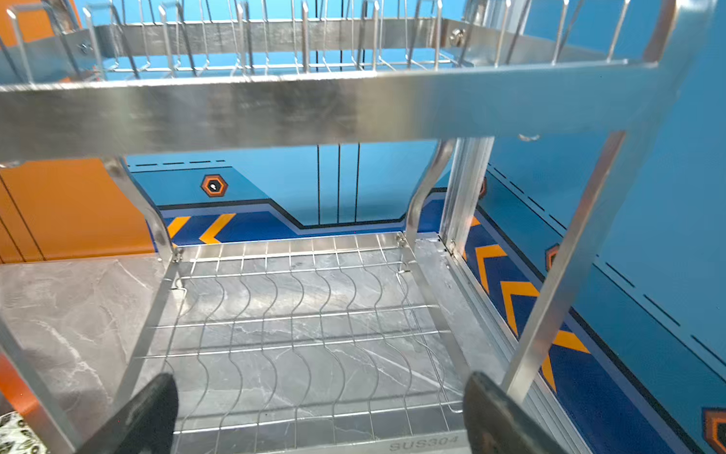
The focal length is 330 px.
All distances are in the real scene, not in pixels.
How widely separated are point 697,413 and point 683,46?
1.041ft

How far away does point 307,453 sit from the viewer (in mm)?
355

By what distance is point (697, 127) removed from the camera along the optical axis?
1.011 feet

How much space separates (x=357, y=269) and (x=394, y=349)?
149 mm

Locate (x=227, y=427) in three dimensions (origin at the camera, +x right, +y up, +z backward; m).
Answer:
(-0.154, -0.208, -0.362)

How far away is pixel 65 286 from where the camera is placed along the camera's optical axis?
484mm

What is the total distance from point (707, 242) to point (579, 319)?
0.529ft

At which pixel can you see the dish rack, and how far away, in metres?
[268, 112], 0.140 metres

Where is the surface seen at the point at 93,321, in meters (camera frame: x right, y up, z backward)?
(-0.397, -0.129, -0.441)

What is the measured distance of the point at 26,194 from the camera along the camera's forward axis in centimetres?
47.8

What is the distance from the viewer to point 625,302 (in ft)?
1.265

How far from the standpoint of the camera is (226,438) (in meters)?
0.355

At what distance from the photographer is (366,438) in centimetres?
37.7

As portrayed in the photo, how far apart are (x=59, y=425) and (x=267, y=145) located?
270 mm

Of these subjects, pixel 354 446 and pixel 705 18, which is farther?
pixel 354 446

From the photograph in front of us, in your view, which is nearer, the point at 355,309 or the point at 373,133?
the point at 373,133

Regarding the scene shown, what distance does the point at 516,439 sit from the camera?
0.262 ft

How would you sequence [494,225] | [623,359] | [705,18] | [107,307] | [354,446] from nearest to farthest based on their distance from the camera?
[705,18], [354,446], [623,359], [107,307], [494,225]
